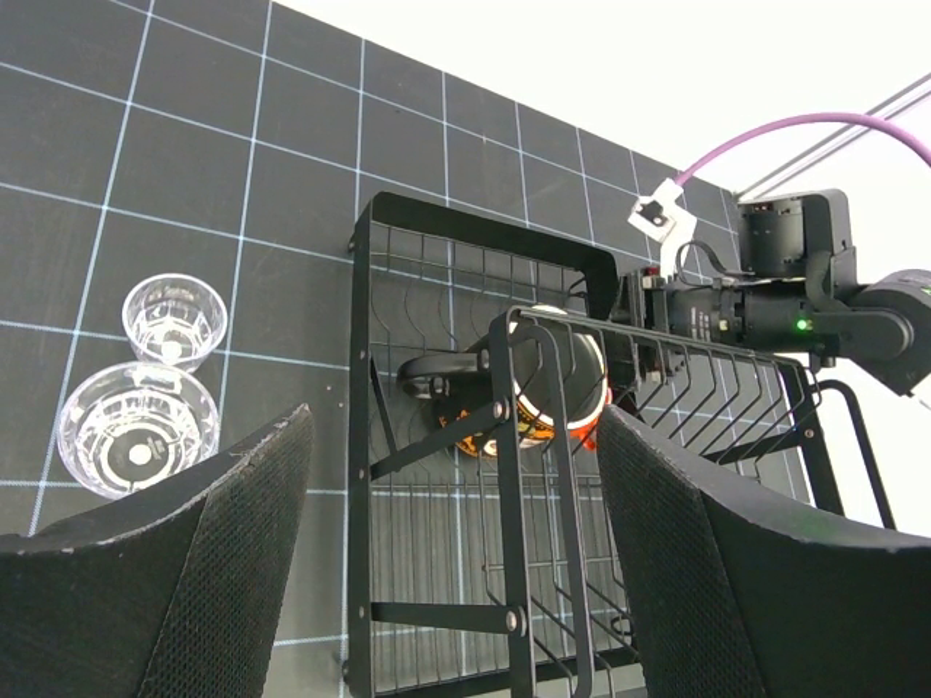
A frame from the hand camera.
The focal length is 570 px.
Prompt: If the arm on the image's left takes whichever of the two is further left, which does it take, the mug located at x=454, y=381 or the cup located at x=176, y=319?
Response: the cup

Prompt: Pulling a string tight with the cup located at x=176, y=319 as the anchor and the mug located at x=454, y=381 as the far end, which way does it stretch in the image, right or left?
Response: right

